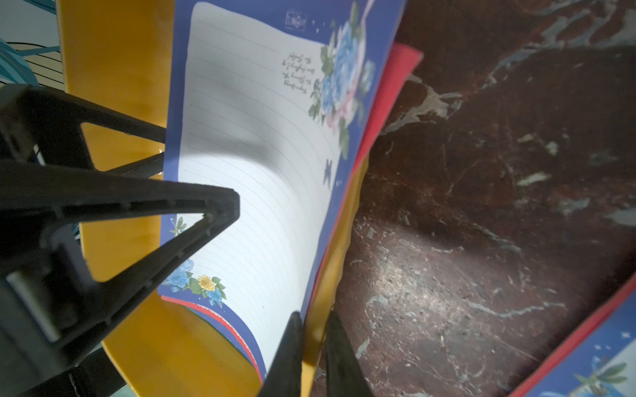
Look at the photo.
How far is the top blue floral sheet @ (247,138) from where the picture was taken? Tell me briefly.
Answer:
Somewhere near 5.7 inches.
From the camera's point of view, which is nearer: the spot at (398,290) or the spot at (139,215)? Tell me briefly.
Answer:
The spot at (139,215) is the nearer one.
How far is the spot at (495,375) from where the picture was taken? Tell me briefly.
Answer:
Its depth is about 4.8 inches.
